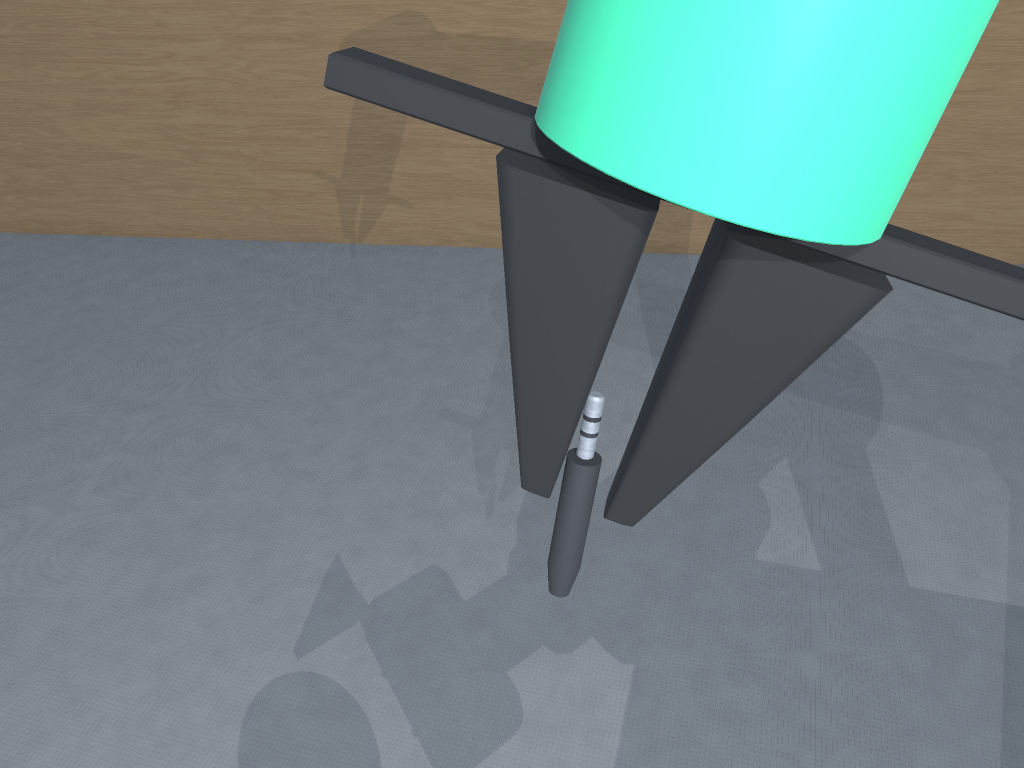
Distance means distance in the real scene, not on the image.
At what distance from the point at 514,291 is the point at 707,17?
5.5 cm

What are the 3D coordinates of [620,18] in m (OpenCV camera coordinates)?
(0.015, -0.050, 0.122)

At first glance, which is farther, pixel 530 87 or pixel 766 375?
pixel 530 87

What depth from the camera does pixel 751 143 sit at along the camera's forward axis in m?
0.118

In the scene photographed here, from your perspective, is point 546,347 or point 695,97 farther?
point 546,347

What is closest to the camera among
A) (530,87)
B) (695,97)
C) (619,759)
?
(695,97)

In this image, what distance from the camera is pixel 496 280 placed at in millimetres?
2837

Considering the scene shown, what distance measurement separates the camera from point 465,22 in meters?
2.620

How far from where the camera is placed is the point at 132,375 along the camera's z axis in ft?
7.979

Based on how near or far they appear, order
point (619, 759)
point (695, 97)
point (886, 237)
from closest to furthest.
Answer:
point (695, 97)
point (886, 237)
point (619, 759)

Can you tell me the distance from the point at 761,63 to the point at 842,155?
0.017 m

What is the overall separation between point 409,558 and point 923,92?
1.799 metres

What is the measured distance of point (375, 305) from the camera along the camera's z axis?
2.721m

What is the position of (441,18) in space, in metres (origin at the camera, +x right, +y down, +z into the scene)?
(-0.206, -1.066, 2.621)

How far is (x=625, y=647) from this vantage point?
5.440 ft

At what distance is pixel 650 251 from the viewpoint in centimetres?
297.1

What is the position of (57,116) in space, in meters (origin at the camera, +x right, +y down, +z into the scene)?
(-1.479, -0.871, 2.925)

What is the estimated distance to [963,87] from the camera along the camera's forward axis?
257.4 centimetres

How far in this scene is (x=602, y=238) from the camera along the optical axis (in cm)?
14.4

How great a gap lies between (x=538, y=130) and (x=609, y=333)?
36 millimetres

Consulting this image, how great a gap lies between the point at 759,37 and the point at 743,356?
54 millimetres
